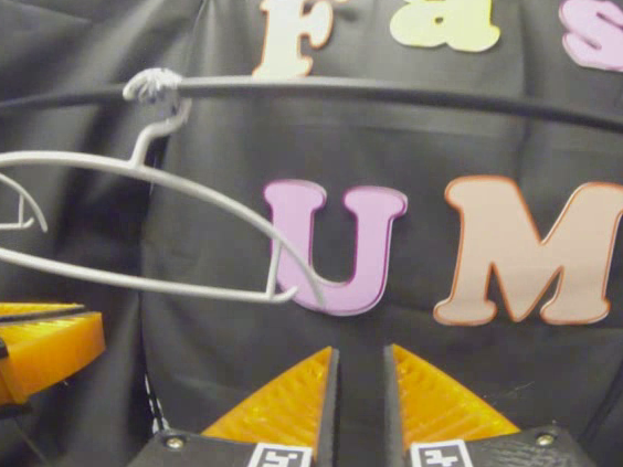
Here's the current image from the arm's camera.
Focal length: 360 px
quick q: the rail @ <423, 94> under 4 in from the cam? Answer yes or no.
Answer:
No
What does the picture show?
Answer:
A gripper with orange fingers faces a white hanger on a rail, in front of a black backdrop with colourful cut-out letters.
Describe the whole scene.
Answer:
A white hanger hangs from a thin horizontal rail that crosses the view, with part of another white hanger-like piece at the left edge. Behind it is a wrinkled black backdrop with pink, orange and yellow letters on it. Orange gripper fingers with black-and-white markers reach in from the bottom, and another orange finger-like piece is at the left.
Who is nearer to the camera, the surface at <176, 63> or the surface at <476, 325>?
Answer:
The surface at <476, 325>
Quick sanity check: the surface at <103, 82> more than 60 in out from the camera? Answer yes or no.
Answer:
No
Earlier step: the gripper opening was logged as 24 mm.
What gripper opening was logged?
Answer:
24 mm
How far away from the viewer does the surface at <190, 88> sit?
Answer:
10.1 in
